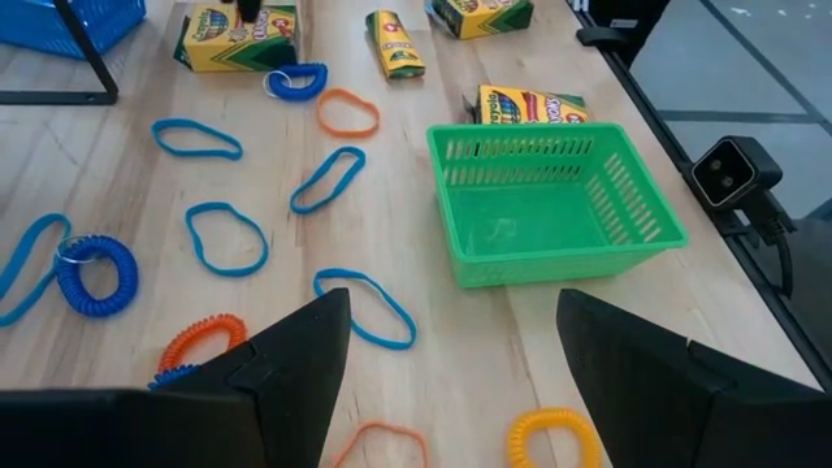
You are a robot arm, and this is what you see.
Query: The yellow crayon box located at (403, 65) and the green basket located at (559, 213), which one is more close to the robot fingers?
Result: Looks like the green basket.
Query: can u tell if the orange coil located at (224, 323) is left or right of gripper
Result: I'm going with left.
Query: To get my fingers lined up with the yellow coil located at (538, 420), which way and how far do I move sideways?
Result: 5.9 centimeters right, roughly.
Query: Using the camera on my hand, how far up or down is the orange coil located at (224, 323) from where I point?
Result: Move 8.1 centimeters down.
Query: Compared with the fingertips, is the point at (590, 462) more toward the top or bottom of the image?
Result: The point at (590, 462) is nearer the bottom of the image than the fingertips.
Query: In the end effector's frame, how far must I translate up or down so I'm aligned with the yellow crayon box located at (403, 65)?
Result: Shift 7.3 centimeters up.
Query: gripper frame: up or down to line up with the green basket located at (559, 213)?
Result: It's down in the gripper's frame.
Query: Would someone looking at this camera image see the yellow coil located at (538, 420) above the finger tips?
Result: No.
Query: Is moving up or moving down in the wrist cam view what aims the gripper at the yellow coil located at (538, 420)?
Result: Needs to go down.
